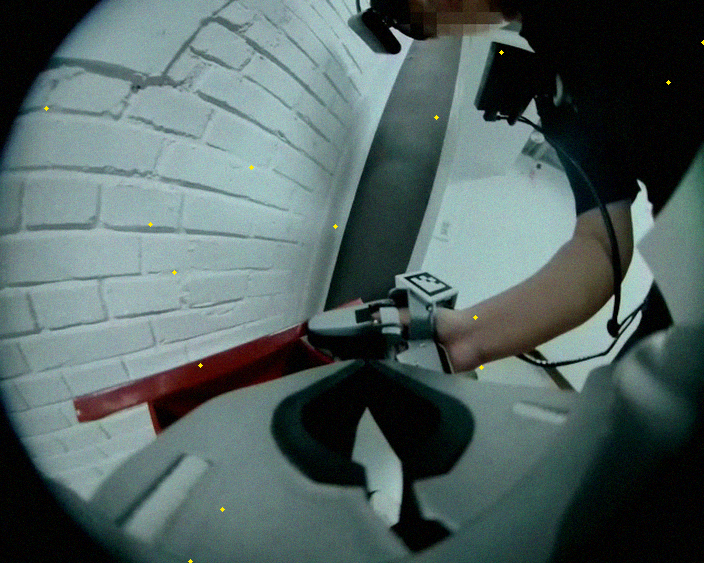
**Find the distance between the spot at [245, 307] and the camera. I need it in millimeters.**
310 mm

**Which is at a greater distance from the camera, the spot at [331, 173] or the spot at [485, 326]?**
the spot at [331, 173]

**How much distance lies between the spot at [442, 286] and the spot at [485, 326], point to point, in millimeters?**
73 mm

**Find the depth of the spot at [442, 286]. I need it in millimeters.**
200 mm

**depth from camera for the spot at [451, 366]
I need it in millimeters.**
145 mm

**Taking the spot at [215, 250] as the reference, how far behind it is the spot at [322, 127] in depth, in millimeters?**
65 mm

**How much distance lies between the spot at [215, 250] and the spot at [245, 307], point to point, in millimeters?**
138 mm

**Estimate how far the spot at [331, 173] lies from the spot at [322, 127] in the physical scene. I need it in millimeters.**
111 mm

